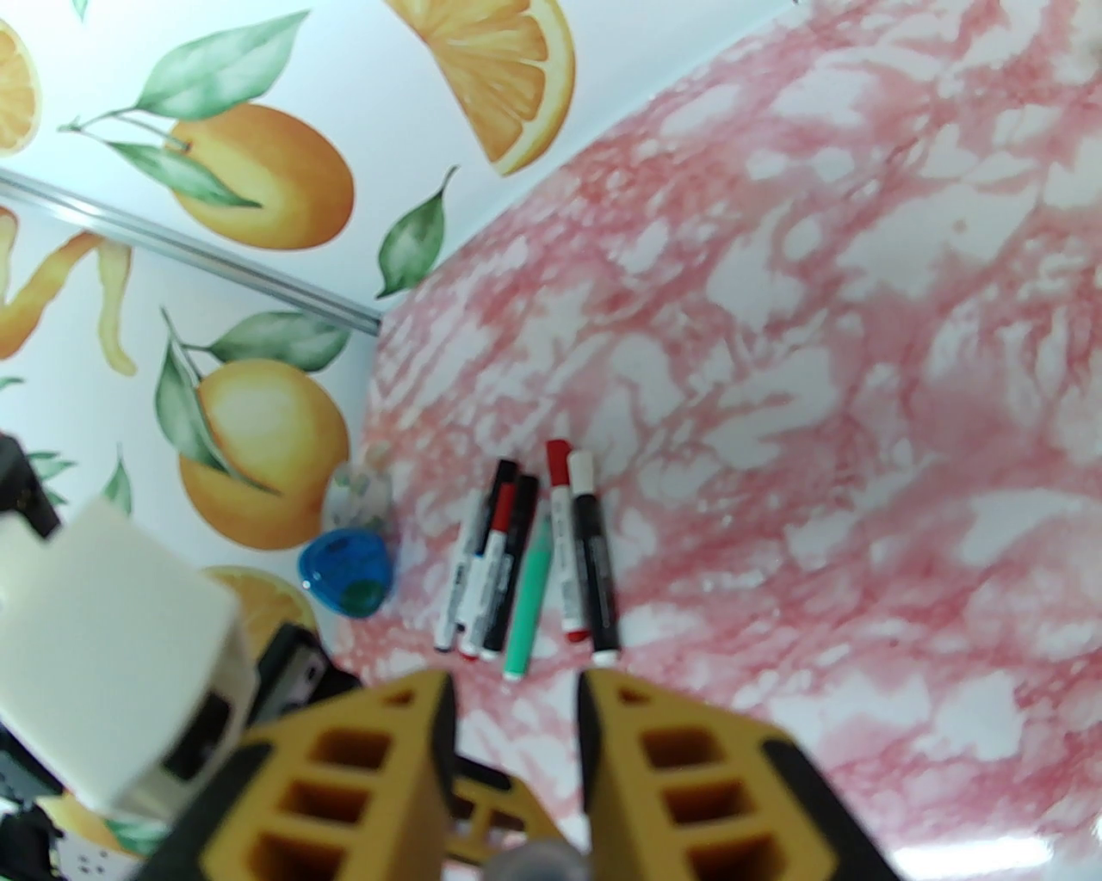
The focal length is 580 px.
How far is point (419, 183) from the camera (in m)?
0.63
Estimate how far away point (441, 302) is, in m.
0.68
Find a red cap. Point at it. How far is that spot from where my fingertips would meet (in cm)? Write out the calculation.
Where the fingertips would meet: pixel (530, 700), depth ≈ 9.0 cm
Red cap: pixel (560, 447), depth ≈ 40.4 cm
Forward = object depth - fingertip depth = 40.4 - 9.0 = 31.4 cm
Right of the fingertips ≈ 2.8 cm
Down from the fingertips ≈ -2.6 cm
Total distance = √(forward² + right² + down²) = √(31.4² + 2.8² + (-2.6)²) = 31.6 cm
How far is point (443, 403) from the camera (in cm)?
59.6
